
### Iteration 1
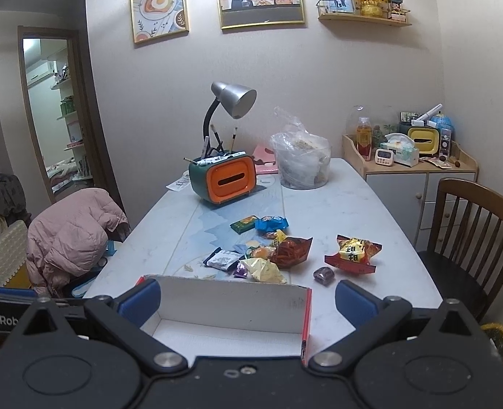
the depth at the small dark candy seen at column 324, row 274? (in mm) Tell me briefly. Somewhere near 505 mm.
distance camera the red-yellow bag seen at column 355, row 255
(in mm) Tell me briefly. Around 497 mm.

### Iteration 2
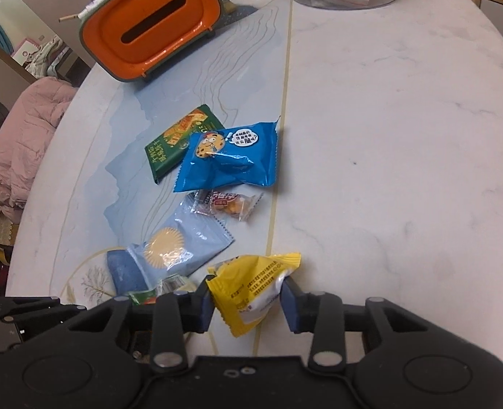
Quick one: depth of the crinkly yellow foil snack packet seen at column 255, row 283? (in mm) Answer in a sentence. I'd estimate 135 mm.
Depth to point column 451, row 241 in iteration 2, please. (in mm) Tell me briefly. Approximately 155 mm.

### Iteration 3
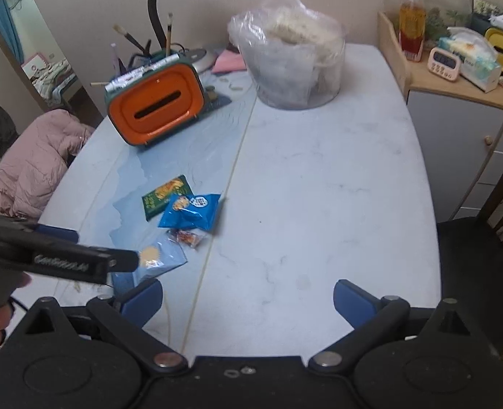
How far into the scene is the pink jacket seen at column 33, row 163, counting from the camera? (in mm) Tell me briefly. Maybe 804 mm.
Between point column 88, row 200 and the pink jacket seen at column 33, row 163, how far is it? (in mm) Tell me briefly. About 625 mm, straight-line.

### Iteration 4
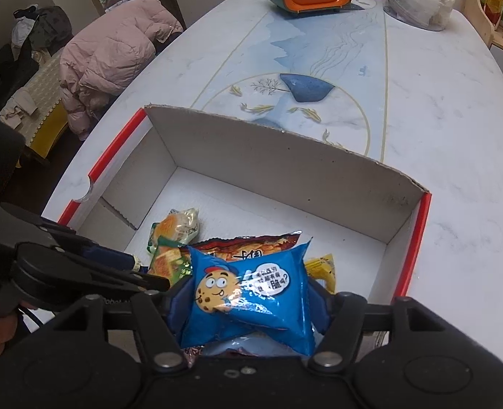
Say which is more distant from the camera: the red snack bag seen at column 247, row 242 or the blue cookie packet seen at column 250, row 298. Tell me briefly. Probably the red snack bag.
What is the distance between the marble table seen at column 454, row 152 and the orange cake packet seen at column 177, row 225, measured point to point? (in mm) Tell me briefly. Around 371 mm.
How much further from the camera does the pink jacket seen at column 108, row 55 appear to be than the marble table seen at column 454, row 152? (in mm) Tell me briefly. 498 mm, approximately.
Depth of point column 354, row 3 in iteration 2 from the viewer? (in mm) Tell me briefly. About 273 mm from the camera.
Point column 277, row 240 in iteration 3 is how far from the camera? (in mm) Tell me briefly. 357 mm.
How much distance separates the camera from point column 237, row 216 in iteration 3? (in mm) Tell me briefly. 393 mm or so.
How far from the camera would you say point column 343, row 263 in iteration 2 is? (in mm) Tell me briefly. Approximately 180 mm.
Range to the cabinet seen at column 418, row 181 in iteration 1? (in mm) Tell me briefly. Approximately 970 mm.
